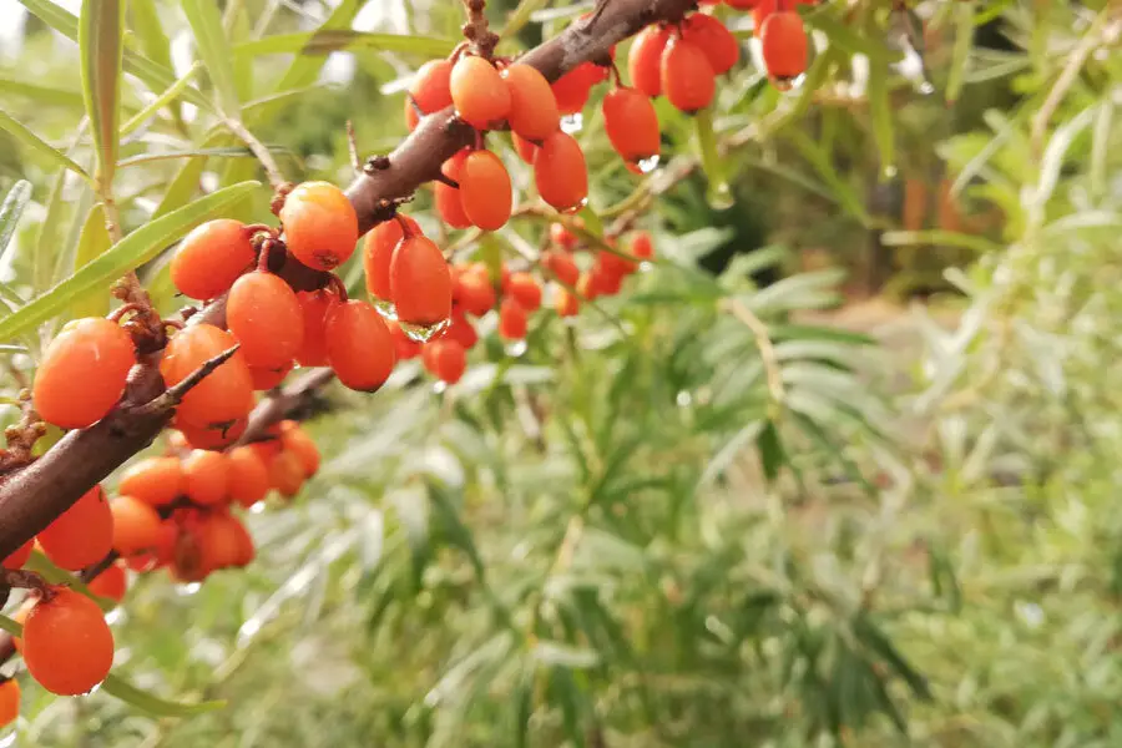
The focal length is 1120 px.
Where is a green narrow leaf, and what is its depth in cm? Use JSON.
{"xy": [155, 701], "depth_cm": 11.2}
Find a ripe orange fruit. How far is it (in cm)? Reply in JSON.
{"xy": [82, 373], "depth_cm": 8.9}
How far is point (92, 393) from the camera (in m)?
0.09
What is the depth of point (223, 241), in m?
0.10
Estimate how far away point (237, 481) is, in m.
0.14
